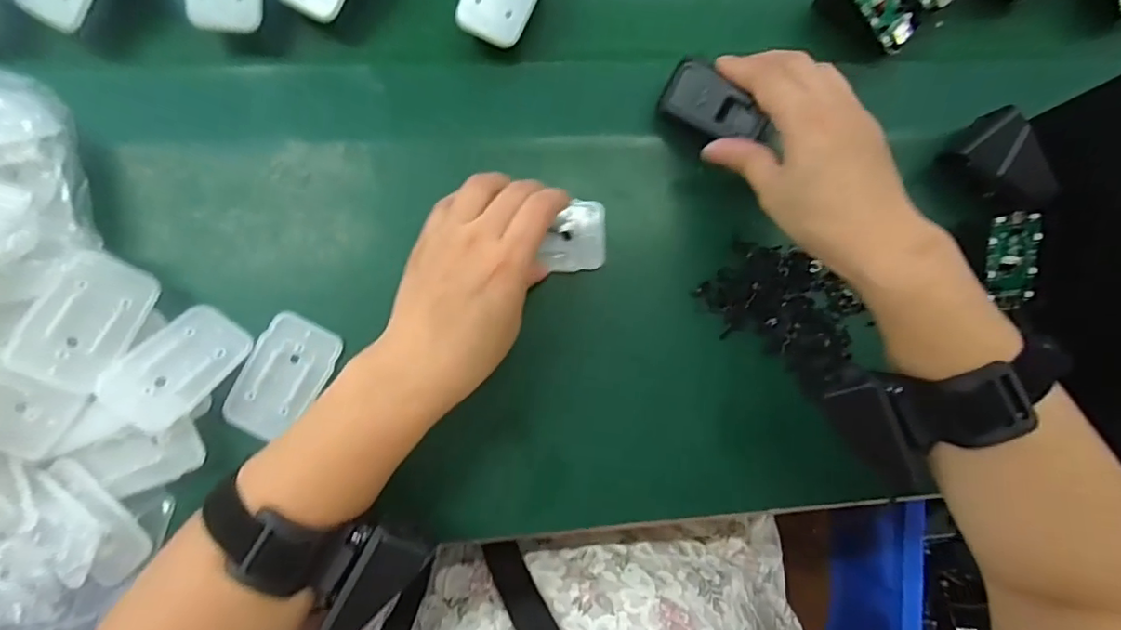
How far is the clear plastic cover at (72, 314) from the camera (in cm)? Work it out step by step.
Endpoints: (118, 259), (46, 383)
Actual size ≈ 7.5 cm
Size in pixels = √((118 - 46)² + (383 - 259)²) = 143 px
Focal length ≈ 550 px
Depth = focal length · actual size / size in pixels = 550 · 7.5 / 143 = 28.8 cm
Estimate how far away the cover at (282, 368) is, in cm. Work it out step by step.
Endpoints: (313, 322), (252, 435)
Actual size ≈ 7.5 cm
Size in pixels = √((313 - 252)² + (435 - 322)²) = 128 px
Depth = focal length · actual size / size in pixels = 550 · 7.5 / 128 = 32.2 cm
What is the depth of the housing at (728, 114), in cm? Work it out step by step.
Endpoints: (663, 89), (782, 151)
Actual size ≈ 8.3 cm
Size in pixels = √((782 - 663)² + (151 - 89)²) = 134 px
Depth = focal length · actual size / size in pixels = 550 · 8.3 / 134 = 34.1 cm
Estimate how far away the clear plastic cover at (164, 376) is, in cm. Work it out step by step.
Endpoints: (118, 416), (232, 321)
Actual size ≈ 8.2 cm
Size in pixels = √((232 - 118)² + (416 - 321)²) = 148 px
Depth = focal length · actual size / size in pixels = 550 · 8.2 / 148 = 30.5 cm
